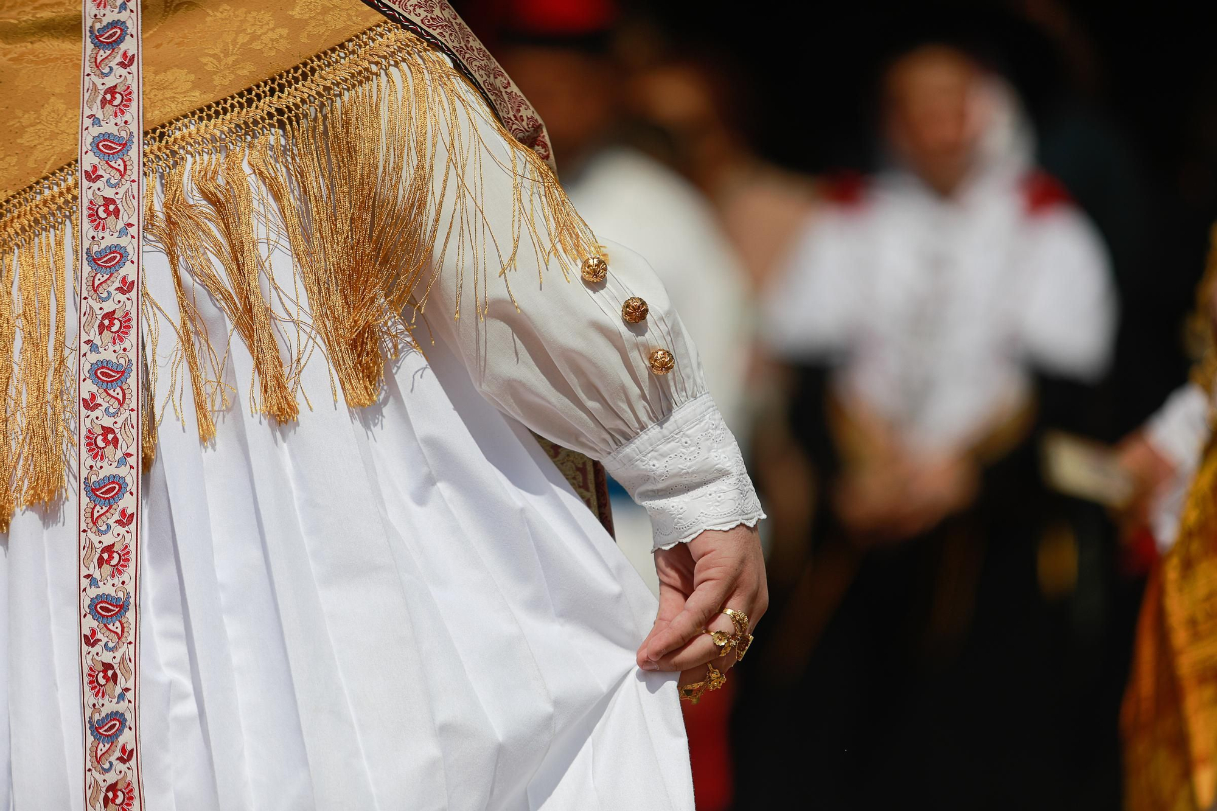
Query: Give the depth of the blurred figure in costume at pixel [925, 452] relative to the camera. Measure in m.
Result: 2.74
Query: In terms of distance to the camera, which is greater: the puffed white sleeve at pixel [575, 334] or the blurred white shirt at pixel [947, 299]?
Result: blurred white shirt
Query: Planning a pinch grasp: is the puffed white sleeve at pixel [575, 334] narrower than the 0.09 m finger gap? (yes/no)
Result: no
